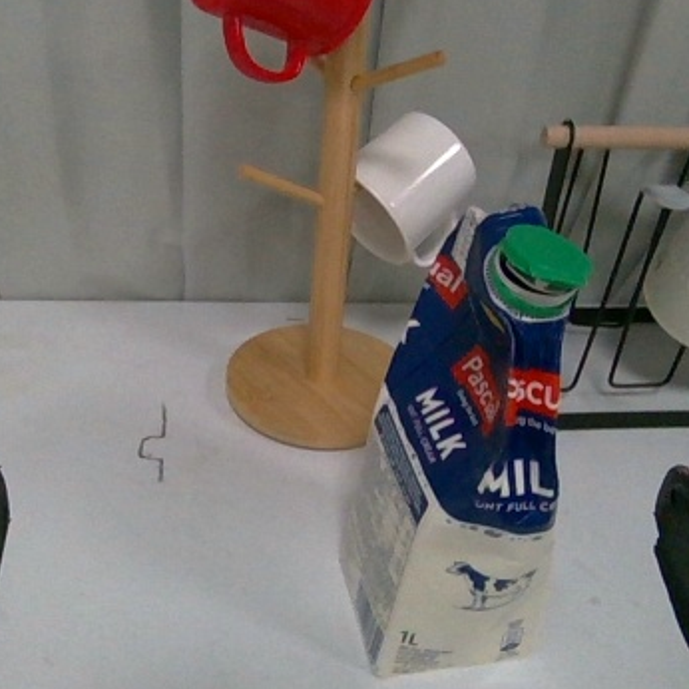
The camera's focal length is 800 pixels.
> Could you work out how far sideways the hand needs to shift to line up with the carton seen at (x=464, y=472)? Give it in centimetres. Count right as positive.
+7.5
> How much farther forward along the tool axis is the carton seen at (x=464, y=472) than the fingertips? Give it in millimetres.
153
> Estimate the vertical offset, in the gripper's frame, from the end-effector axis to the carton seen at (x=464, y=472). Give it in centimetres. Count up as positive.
-13.8
